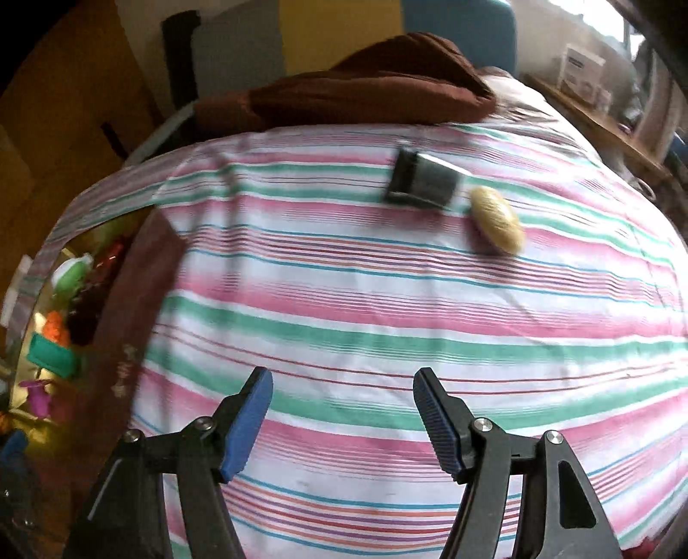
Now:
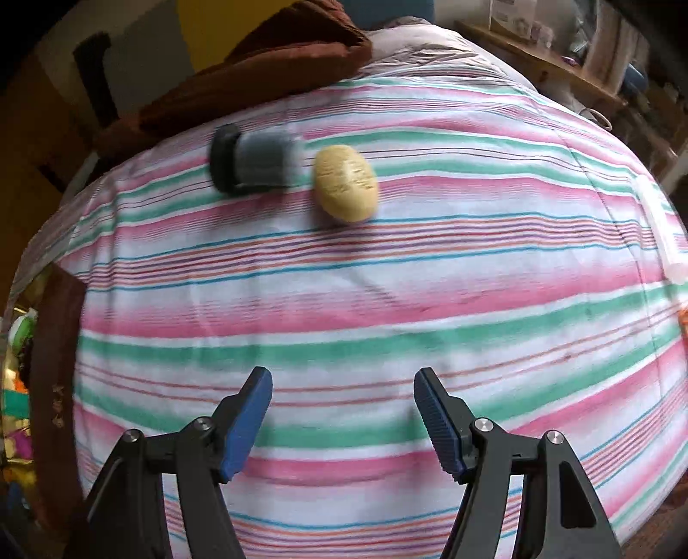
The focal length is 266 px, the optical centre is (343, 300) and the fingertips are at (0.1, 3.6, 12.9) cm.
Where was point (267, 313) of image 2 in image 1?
[446, 313]
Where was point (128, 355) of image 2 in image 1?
[262, 329]
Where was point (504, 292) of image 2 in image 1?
[593, 325]
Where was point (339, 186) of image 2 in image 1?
[502, 223]
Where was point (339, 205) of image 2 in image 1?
[504, 239]
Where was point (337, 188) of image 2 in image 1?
[501, 224]
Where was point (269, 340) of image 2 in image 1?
[450, 337]
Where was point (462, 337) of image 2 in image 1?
[571, 353]
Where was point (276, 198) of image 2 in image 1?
[434, 216]
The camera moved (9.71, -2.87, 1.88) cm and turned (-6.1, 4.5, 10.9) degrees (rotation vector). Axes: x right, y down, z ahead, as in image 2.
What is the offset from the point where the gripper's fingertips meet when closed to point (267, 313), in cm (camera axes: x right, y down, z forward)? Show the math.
In image 1: (446, 313)
Lens distortion: small
Corrected for the turn = (446, 313) rotated by (6.1, -4.5, -10.9) degrees = (421, 268)
Parallax in x = 421 - 267 = 154 px
Pixels from centre = 421 - 343 = 78 px
Depth = (focal length × move right - pixels from centre × move ahead) / parallax = (266 × 9.71 - 78 × 1.88) / 154 = (2582.86 - 146.64) / 154 = 2436.22 / 154 = 15.8 cm
Right of the camera = (x - centre x) × depth / focal length = (267 - 343) × 15.8 / 266 = -4.5 cm
Down from the camera = (y - centre y) × depth / focal length = (313 - 300) × 15.8 / 266 = 0.8 cm
Offset = (right, down, depth) - fingertips = (-4.5, 0.8, 15.8) - (0.1, 3.6, 12.9) = (-4.6, -2.8, 2.9) cm
Between the fingers? no
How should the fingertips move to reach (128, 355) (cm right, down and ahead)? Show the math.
In image 1: (262, 329)
Lens distortion: too large to triangulate
Depth by eye ≈ 14.9 cm
Right of the camera ≈ -16.2 cm
Down from the camera ≈ 4.2 cm
Offset = (right, down, depth) - fingertips = (-16.2, 4.2, 14.9) - (0.1, 3.6, 12.9) = (-16.3, 0.6, 2.0) cm
Between the fingers? no
